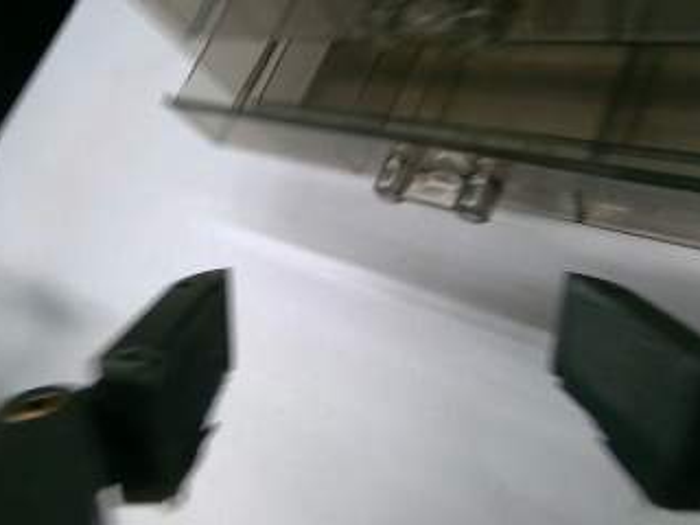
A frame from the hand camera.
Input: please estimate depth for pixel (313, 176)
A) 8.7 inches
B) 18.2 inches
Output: A
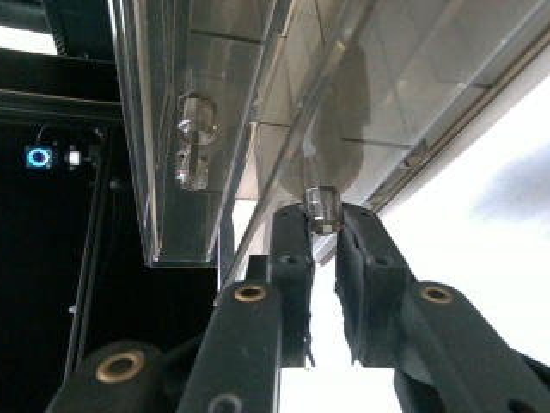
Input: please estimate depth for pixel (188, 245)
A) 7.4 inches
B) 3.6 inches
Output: A
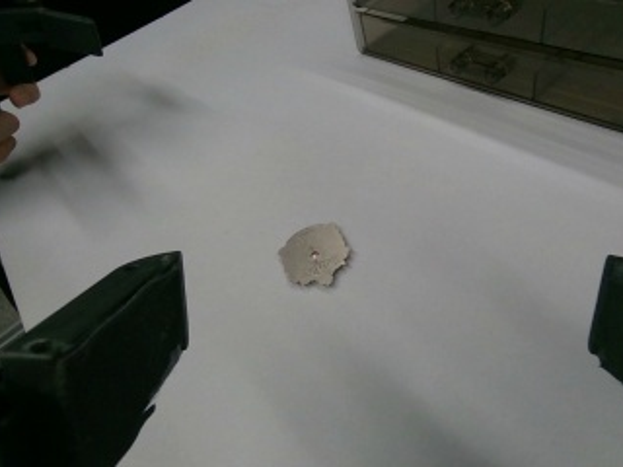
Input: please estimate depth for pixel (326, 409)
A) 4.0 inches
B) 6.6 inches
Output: B
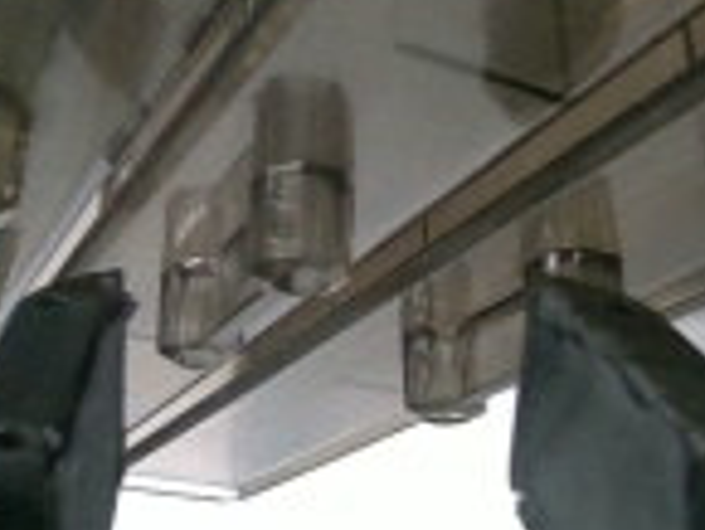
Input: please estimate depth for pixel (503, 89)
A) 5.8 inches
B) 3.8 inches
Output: B
